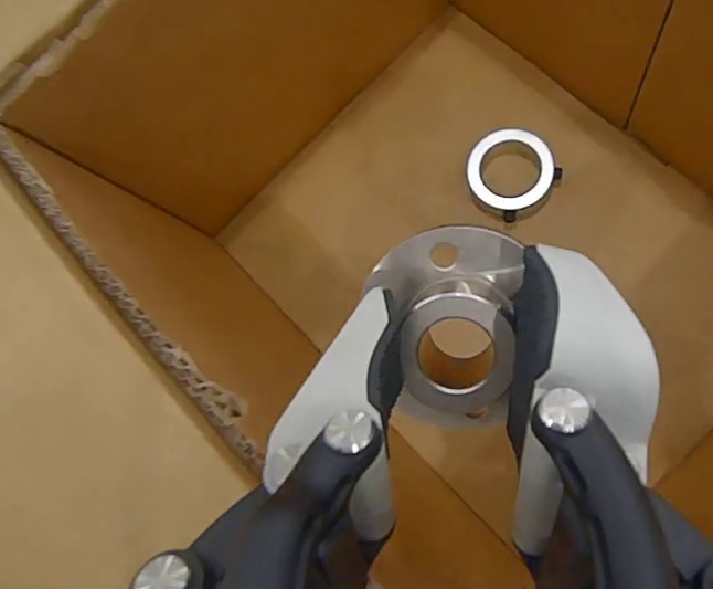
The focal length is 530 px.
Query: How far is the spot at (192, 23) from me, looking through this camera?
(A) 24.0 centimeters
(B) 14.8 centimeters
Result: A
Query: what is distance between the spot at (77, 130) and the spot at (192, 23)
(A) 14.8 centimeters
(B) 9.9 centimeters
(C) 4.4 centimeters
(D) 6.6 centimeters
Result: D
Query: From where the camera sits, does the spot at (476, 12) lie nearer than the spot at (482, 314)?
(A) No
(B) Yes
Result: A
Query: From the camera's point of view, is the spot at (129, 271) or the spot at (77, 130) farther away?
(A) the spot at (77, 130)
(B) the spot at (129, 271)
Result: A
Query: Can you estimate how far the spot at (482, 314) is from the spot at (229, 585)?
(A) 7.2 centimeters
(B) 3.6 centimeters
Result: A
